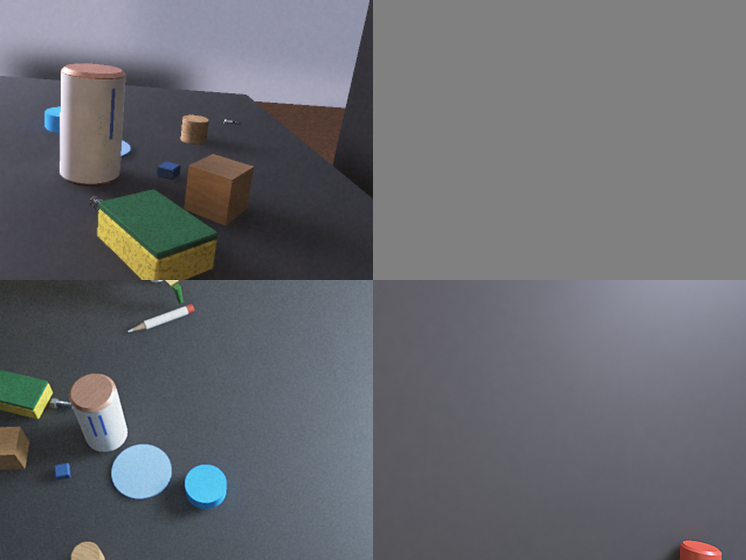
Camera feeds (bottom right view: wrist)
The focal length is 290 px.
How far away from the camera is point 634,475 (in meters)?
0.131

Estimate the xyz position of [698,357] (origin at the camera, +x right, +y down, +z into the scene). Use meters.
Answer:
(0.067, -0.030, 0.141)

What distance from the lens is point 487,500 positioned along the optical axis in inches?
4.66

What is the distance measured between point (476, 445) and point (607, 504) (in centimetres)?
6.2

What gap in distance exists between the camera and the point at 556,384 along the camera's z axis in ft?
0.419

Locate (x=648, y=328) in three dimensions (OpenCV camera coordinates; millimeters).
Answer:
(42, -43, 138)

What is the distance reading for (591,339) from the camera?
132 millimetres

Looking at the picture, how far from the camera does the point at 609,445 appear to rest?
13.0 centimetres

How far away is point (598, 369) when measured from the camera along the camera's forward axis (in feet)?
0.432

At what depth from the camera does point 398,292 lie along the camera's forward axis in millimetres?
118

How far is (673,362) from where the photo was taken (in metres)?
0.139

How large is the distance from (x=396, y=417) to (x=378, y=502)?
0.034 meters

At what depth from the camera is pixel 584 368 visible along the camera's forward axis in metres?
0.131

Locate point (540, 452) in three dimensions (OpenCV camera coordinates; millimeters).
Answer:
(-8, 14, 124)
